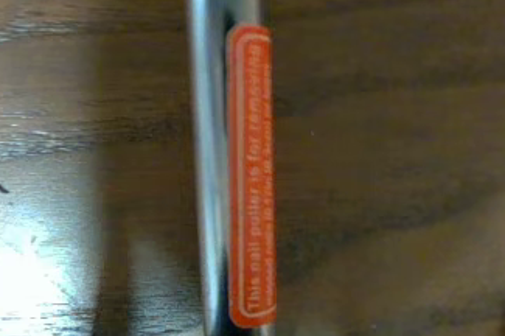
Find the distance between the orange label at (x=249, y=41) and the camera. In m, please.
Estimated at 0.061 metres.
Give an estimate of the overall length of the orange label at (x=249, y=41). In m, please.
I'd guess 0.037 metres.
